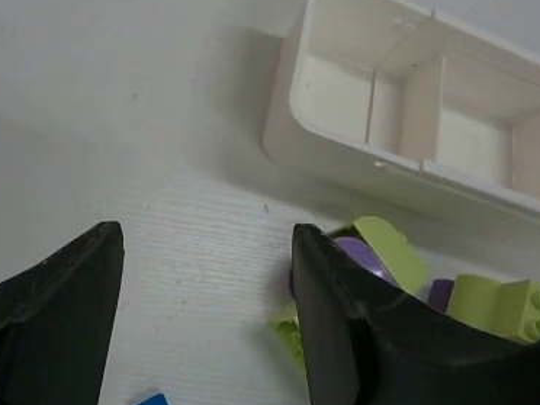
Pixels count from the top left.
distance from camera to the long white three-compartment plastic tray located at (279, 116)? No need to be exact.

11 inches.

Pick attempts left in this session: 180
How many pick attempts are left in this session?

There are 180 pick attempts left in this session.

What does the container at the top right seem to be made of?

It seems to be made of plastic.

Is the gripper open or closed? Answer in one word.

Open

How far back from the lens is the spot at (260, 259)? No need to be exact.

12 inches.

Is the camera closer to the spot at (50, 170) than to the spot at (536, 160)?

Yep.

how far away is the spot at (66, 166) from the camera in this shot
No need to be exact.

11 inches.

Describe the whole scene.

Two dark gripper fingers reach in from the bottom of the view over a pale surface. A white container with divided sections sits at the upper right, and some green and purple objects are partly hidden behind the right finger. A small bit of something blue shows at the bottom edge.

